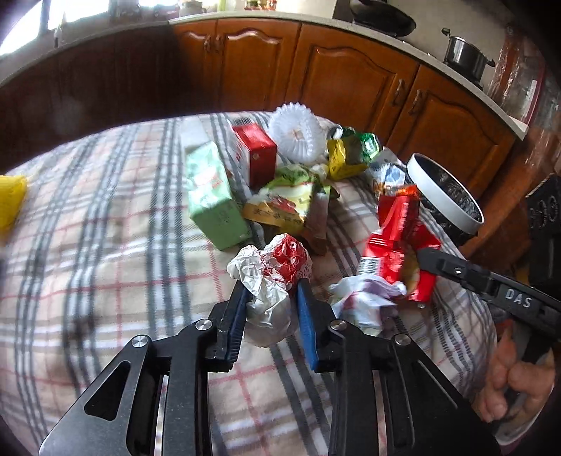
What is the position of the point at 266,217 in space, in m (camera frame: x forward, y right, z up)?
(0.163, -0.002, 0.010)

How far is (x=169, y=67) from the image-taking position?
0.97 metres

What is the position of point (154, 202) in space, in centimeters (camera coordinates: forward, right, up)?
(19.2, -11.5, 2.8)

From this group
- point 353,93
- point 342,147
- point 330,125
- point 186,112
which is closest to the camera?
point 342,147

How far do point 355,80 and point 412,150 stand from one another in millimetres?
335

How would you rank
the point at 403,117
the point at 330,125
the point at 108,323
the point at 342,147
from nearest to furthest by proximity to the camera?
the point at 108,323
the point at 342,147
the point at 330,125
the point at 403,117

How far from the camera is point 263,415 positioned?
9.6 centimetres

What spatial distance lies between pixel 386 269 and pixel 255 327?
0.322 feet

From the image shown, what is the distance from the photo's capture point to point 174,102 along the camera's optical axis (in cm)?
115.5

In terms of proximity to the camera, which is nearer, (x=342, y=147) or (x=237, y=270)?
(x=237, y=270)

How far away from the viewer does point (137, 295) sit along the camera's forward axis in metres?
0.13

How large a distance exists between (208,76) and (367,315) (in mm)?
1244

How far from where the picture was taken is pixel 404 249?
5.43 inches

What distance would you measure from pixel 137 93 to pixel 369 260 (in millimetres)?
1505

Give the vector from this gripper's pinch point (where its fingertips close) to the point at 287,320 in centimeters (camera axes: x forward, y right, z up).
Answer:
(-2.8, 0.9, -1.0)

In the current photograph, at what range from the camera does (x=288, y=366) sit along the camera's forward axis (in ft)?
0.39

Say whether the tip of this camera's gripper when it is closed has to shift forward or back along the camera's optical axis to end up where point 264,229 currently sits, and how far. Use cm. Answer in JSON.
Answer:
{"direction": "forward", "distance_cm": 3.1}

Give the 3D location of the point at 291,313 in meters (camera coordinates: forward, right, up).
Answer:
(0.105, 0.011, -0.043)

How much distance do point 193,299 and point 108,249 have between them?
0.09 meters

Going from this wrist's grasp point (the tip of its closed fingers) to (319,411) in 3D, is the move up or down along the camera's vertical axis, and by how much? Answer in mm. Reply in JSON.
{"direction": "down", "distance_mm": 81}

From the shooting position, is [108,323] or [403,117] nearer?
[108,323]

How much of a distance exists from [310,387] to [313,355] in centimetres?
7.1

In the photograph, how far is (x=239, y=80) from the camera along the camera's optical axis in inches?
33.28

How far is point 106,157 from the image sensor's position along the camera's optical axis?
0.750ft

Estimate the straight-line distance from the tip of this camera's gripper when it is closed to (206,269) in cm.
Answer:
5.6

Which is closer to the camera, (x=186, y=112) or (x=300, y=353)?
(x=300, y=353)

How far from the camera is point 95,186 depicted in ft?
0.63
